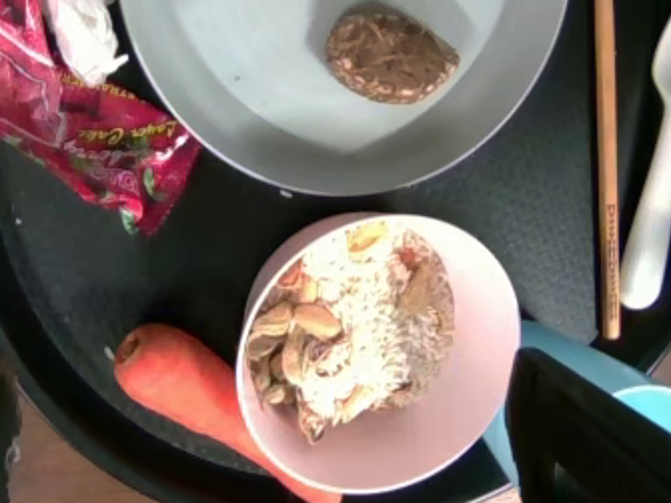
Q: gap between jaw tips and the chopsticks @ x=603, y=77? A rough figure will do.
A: Approximately 27 centimeters.
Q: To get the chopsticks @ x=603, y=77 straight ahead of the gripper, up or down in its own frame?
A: Down.
